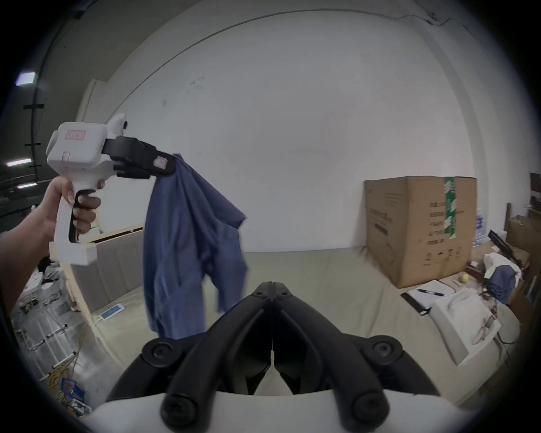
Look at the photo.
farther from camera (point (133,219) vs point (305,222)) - point (133,219)
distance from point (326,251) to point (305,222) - 10.6 inches
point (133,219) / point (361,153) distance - 109.7 inches
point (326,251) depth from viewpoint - 44.4 inches
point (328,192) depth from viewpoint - 44.3 inches
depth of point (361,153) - 39.7 inches
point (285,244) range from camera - 50.1 inches
